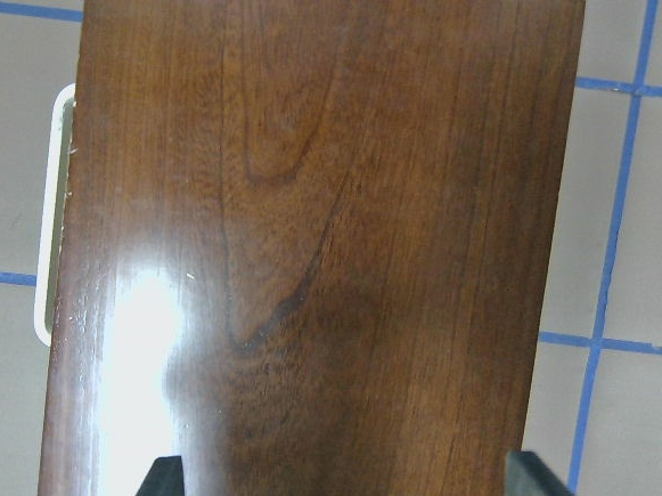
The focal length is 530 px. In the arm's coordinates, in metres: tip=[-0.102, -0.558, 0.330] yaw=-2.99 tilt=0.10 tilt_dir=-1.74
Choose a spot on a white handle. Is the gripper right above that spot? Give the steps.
White handle: at (58, 133)
Going straight down, the gripper lands at: (318, 379)
Error right in the image ~ -0.165 m
Error up in the image ~ 0.151 m
Image right, in the arm's axes = (cos(yaw), sin(yaw)) = (cos(-2.99), sin(-2.99)) = (-0.989, -0.151)
Image up, in the arm's axes = (-sin(yaw), cos(yaw)) = (0.151, -0.989)
Move = error right * image right + error up * image up = -0.165 * (-0.989, -0.151) + 0.151 * (0.151, -0.989) = (0.186, -0.124) m
Target = tip + move = (-0.102, -0.558) + (0.186, -0.124) = (0.084, -0.682) m
Distance to move = sqrt(0.186**2 + (-0.124)**2) = 0.224 m
Lined up (within 0.02 m)? 0.224 >= 0.02, so no
